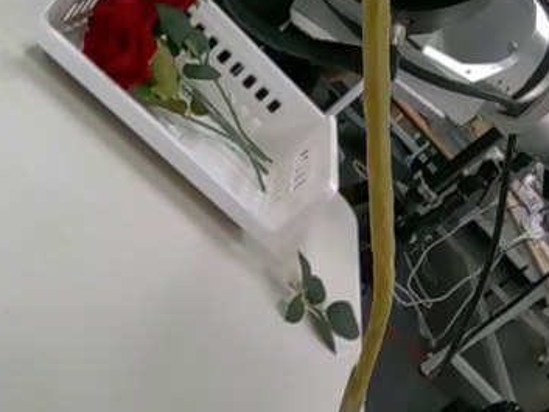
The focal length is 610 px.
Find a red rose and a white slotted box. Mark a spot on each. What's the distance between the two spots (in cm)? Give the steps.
Red rose: at (120, 33), depth ≈ 64.4 cm
White slotted box: at (304, 168), depth ≈ 78.9 cm
Difference across the image ≈ 24.0 cm
Depth difference = 78.9 − 64.4 = 14.5 cm
Distance = √(difference across the image² + depth difference²) = √(24.0² + 14.5²) = 28.0 cm
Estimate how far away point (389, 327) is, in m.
2.891
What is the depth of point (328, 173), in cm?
71.7
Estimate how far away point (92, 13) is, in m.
0.671
